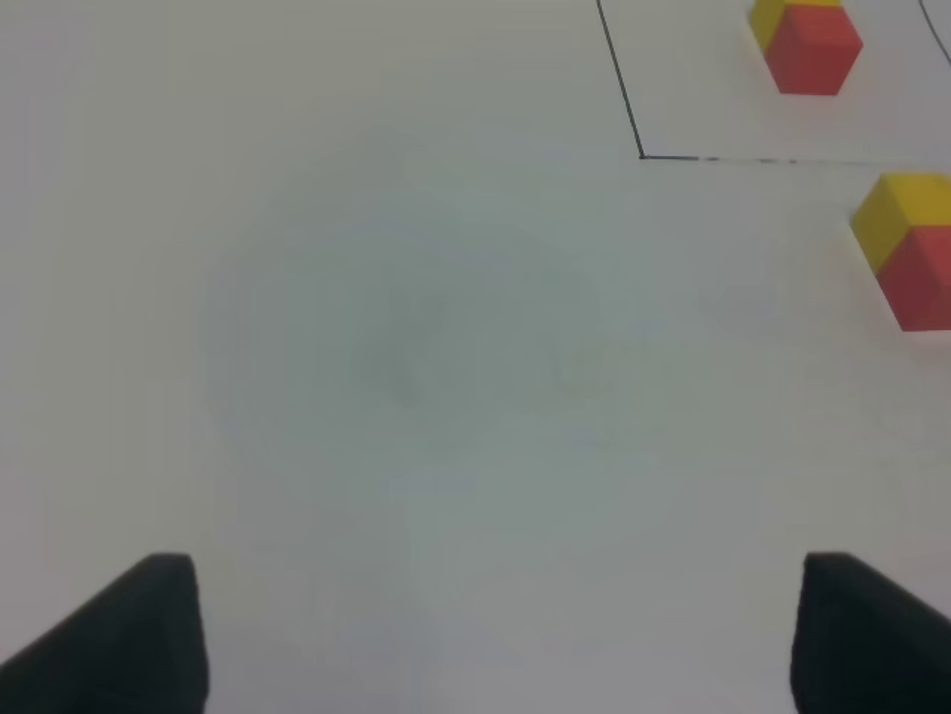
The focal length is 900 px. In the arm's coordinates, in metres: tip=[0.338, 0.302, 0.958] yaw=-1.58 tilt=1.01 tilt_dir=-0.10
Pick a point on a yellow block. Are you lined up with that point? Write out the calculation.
Yellow block: at (902, 201)
Spot straight below the gripper: below the picture
Gap right in the picture ~ 0.251 m
Gap up in the picture ~ 0.298 m
Picture right, in the arm's axes = (cos(yaw), sin(yaw)) = (cos(-1.58), sin(-1.58)) = (-0.009, -1.000)
Picture up, in the arm's axes = (-sin(yaw), cos(yaw)) = (1.000, -0.009)
Move = gap right * picture right + gap up * picture up = 0.251 * (-0.009, -1.000) + 0.298 * (1.000, -0.009) = (0.296, -0.254) m
Goal = tip + move = (0.338, 0.302) + (0.296, -0.254) = (0.634, 0.048) m
Distance to move = sqrt(0.296**2 + (-0.254)**2) = 0.390 m
Lined up (within 0.02 m)? 0.390 >= 0.02, so no
